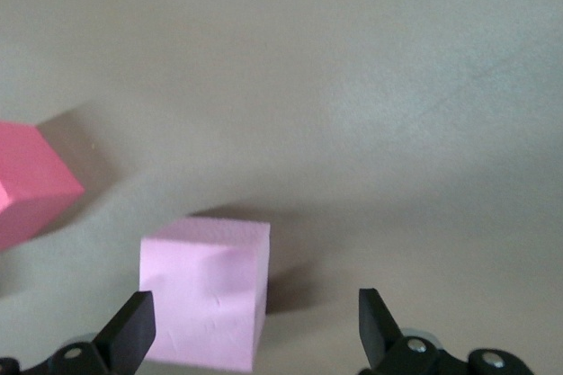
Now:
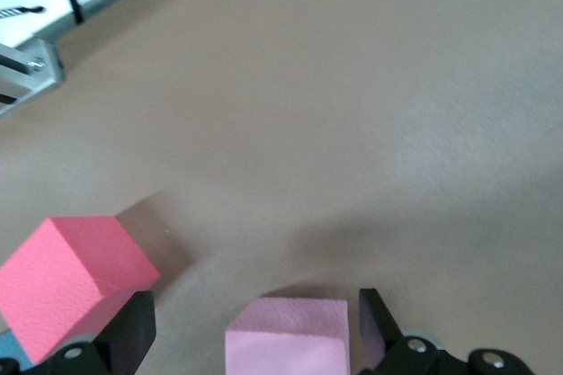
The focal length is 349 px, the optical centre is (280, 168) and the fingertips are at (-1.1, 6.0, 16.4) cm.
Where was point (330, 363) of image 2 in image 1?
[243, 275]
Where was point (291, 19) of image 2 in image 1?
out of view
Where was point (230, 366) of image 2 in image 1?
[144, 271]
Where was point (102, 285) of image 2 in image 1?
[12, 191]
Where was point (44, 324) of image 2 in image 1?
out of view
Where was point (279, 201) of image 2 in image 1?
[213, 125]
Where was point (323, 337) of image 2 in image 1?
[238, 250]
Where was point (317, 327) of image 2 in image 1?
[234, 242]
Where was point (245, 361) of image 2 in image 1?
[160, 268]
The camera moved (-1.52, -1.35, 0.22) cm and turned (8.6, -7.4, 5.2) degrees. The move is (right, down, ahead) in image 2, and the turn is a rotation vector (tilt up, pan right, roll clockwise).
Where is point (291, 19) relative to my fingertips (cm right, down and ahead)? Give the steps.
In image 1: out of view, so can't triangulate
Estimated depth ≈ 24.8 cm
Right of the camera = (x - centre x) × depth / focal length = (291 - 280) × 24.8 / 349 = 0.8 cm
Down from the camera = (y - centre y) × depth / focal length = (19 - 168) × 24.8 / 349 = -10.6 cm
Offset = (right, down, depth) - fingertips = (0.8, -10.6, 24.8) - (-1.1, 6.0, 16.4) = (1.9, -16.6, 8.4) cm
Is that point where the fingertips would close? no
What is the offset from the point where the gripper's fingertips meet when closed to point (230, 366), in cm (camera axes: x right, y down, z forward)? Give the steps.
In image 1: (144, 271)
Lens distortion: small
With the camera's turn undone = (144, 271) rotated by (-8.6, 7.4, -5.2) degrees = (200, 336)
Disparity in x = 200 - 230 = -30 px
Pixels from centre = 200 - 280 = -80 px
Depth = (focal length × move right - pixels from centre × move ahead) / disparity = (349 × (-1.52) - (-80) × 0.22) / (-30) = (-530.48 - (-17.6)) / (-30) = -512.88 / (-30) = 17.1 cm
Right of the camera = (x - centre x) × depth / focal length = (230 - 280) × 17.1 / 349 = -2.4 cm
Down from the camera = (y - centre y) × depth / focal length = (366 - 168) × 17.1 / 349 = 9.7 cm
Offset = (right, down, depth) - fingertips = (-2.4, 9.7, 17.1) - (-1.1, 6.0, 16.4) = (-1.3, 3.7, 0.7) cm
Is that point where the fingertips would close? no
